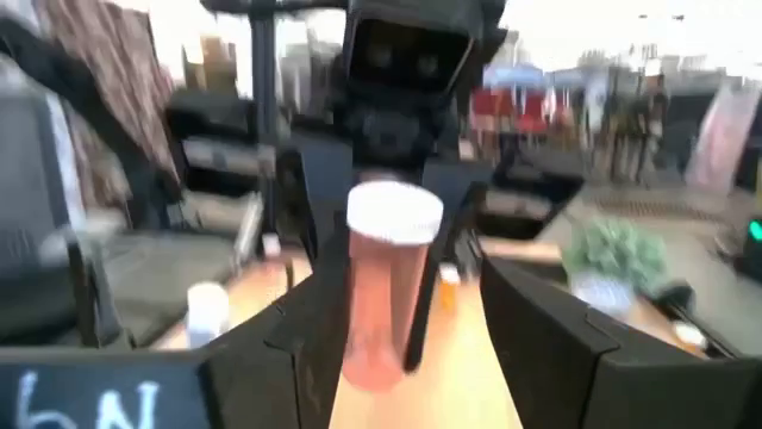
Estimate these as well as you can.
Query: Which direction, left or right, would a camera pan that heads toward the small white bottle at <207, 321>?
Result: left
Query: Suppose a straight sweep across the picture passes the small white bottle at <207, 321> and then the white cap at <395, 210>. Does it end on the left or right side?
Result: right
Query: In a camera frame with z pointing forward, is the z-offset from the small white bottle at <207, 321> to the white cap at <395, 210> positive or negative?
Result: negative
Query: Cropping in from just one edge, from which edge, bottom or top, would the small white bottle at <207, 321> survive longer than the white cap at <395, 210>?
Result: top
